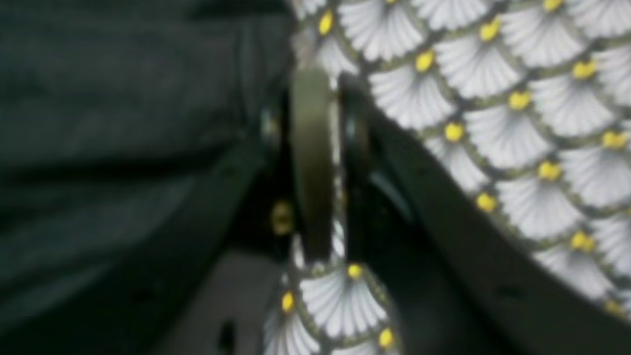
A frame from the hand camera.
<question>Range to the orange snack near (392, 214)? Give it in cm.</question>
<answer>No orange snack in this image.</answer>
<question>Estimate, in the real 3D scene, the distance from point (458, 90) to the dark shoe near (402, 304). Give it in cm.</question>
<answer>Not visible.</answer>
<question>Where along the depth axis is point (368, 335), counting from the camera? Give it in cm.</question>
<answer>About 17.7 cm.</answer>
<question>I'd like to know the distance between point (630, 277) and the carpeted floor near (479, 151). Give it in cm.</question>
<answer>Not in frame.</answer>
